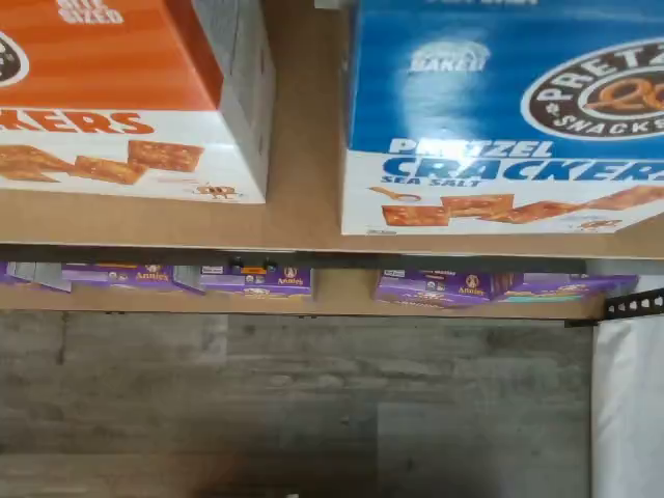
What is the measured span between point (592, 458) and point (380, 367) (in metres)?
0.360

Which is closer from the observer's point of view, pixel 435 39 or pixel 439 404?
pixel 435 39

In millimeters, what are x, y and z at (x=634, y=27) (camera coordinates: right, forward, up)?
(58, 125, 46)

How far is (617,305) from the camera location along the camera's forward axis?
3.035 feet

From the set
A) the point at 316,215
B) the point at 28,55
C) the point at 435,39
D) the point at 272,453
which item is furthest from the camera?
the point at 272,453

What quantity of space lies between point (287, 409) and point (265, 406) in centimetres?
3.7

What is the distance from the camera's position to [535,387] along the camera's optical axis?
1018 millimetres

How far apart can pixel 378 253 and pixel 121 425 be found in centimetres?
80.7

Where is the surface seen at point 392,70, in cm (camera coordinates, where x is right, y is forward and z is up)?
(1.2, 14.1, 4.3)

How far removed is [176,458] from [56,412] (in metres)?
0.208

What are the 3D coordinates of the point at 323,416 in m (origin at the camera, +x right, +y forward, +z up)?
(-0.029, 1.012, -0.253)

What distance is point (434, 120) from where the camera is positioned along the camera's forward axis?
0.167 m

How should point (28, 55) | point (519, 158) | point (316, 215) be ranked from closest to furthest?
1. point (28, 55)
2. point (519, 158)
3. point (316, 215)

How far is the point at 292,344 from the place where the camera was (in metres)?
1.028

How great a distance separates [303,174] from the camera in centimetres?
32.6

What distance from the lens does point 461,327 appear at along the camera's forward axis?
1.032 meters

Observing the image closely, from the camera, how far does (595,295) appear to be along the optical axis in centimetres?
95.7

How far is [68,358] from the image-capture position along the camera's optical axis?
3.361ft

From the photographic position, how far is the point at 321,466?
1001 millimetres

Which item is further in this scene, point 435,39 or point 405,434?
point 405,434

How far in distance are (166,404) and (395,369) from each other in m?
0.375

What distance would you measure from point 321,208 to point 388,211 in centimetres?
6.6
